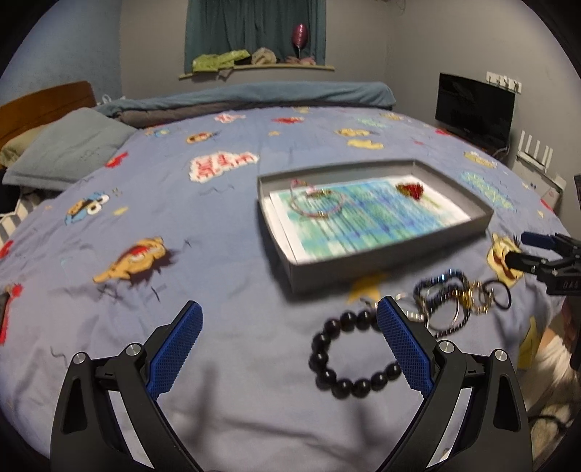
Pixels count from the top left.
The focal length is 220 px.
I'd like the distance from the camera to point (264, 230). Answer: 0.262 metres
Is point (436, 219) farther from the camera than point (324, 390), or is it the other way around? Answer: point (436, 219)
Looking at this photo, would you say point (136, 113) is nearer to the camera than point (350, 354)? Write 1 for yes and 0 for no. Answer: 0
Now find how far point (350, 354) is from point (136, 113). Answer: 1.369 metres
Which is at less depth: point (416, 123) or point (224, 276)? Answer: point (224, 276)
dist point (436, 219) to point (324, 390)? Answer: 0.255 metres
